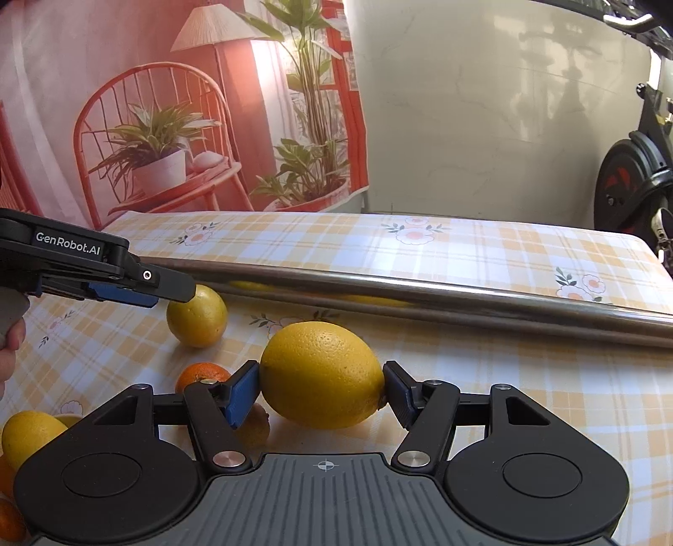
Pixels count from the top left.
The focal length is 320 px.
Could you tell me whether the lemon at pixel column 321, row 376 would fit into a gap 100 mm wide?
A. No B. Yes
B

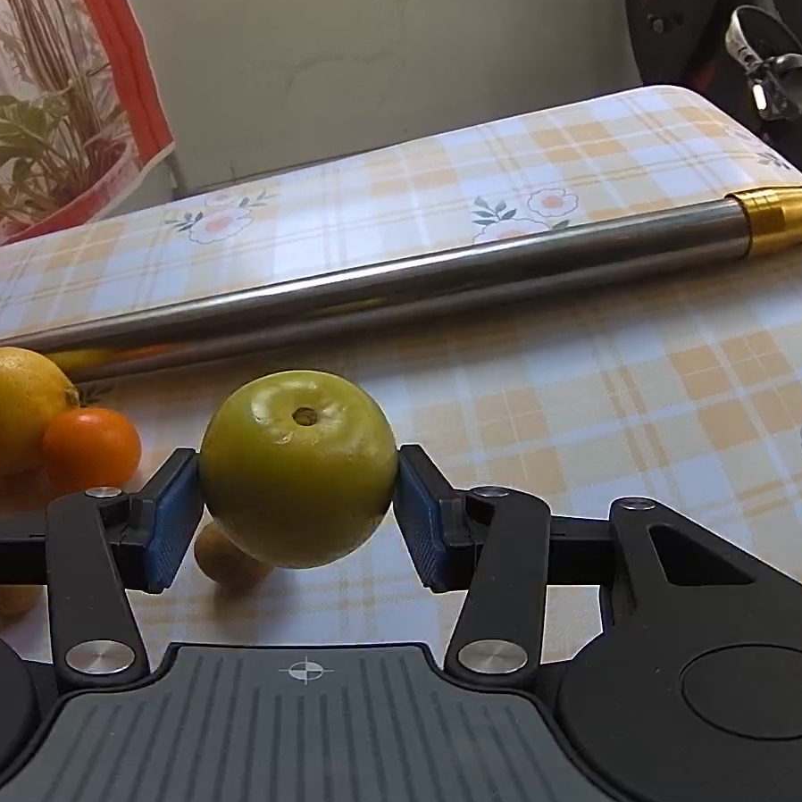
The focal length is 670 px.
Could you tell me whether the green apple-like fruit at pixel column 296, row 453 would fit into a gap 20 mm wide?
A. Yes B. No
B

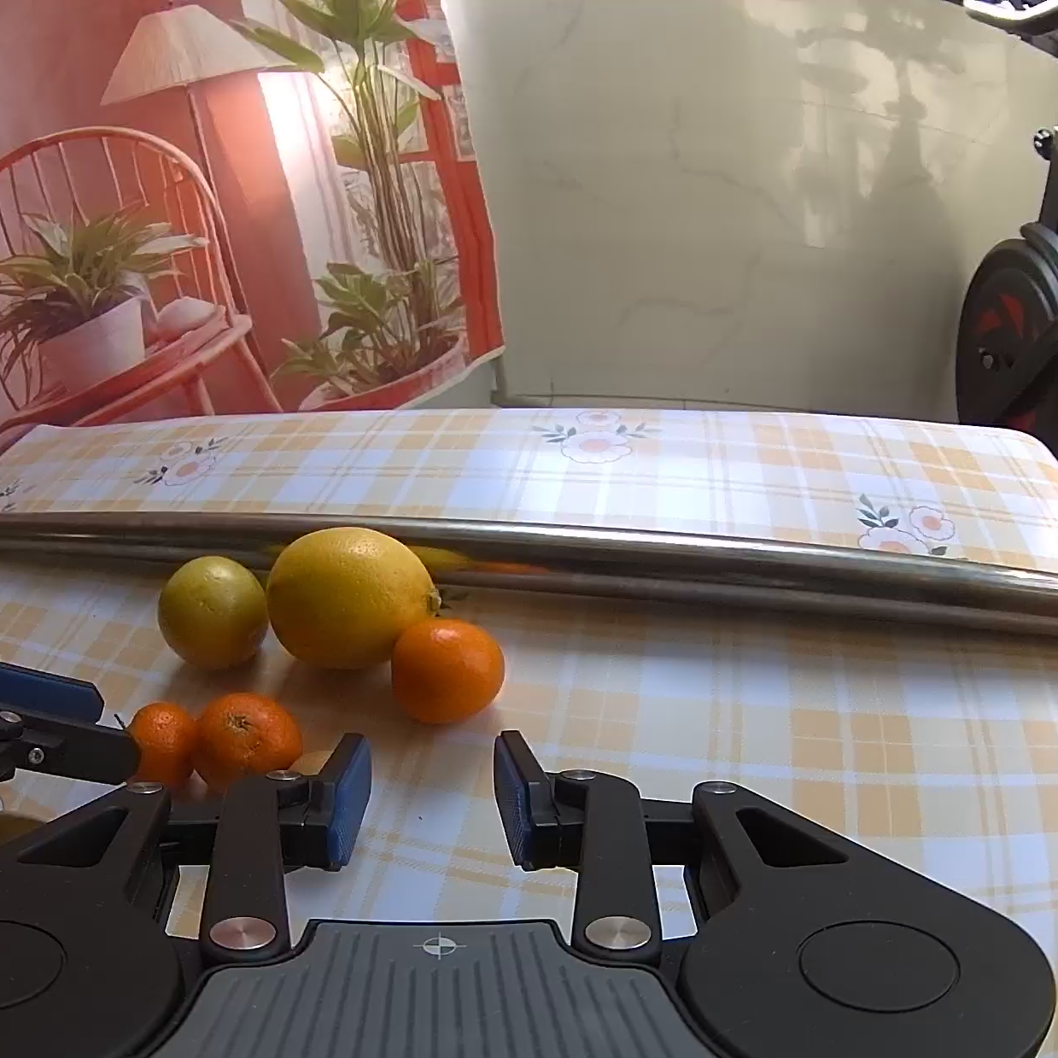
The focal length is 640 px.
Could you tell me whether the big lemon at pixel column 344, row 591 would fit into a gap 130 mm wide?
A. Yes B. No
A

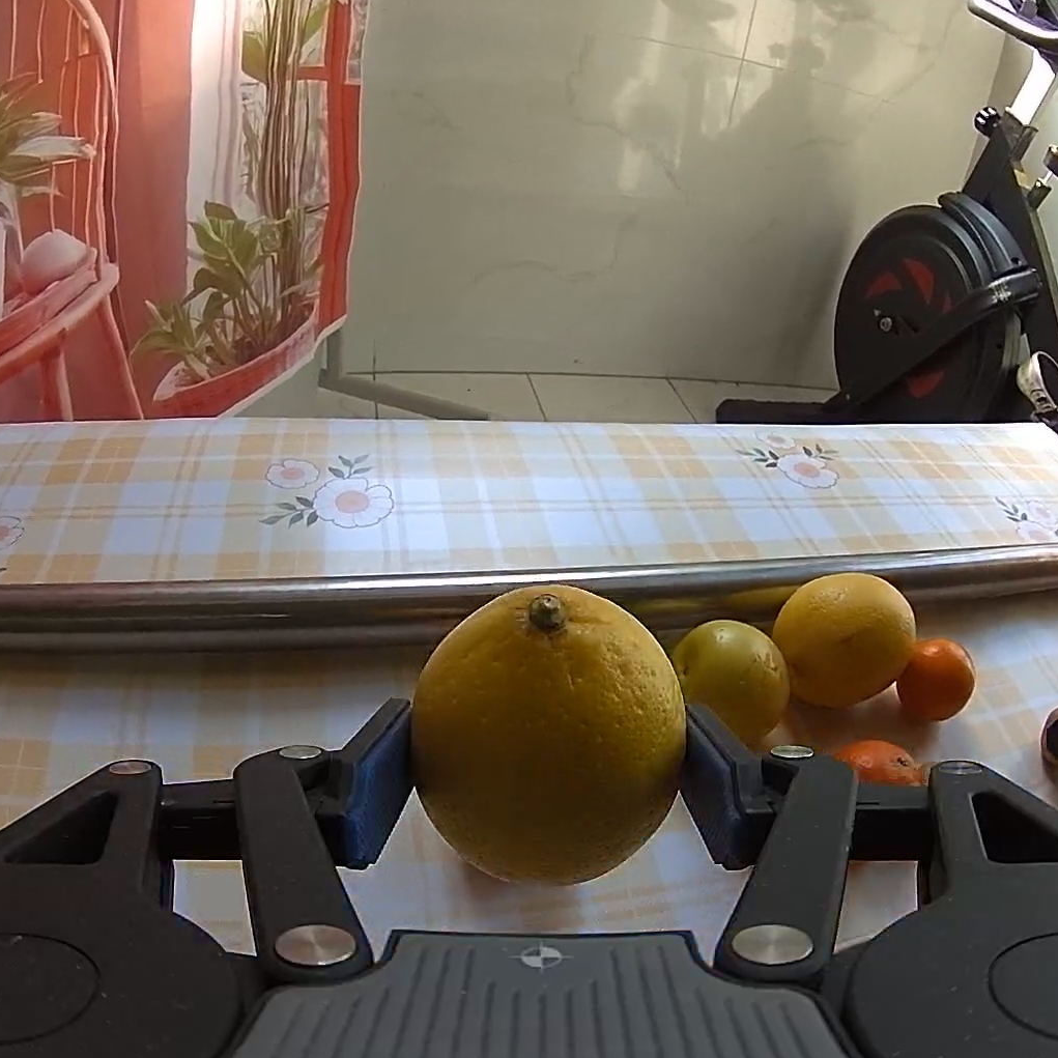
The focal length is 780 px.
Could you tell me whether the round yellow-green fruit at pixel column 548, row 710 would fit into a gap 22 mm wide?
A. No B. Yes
A

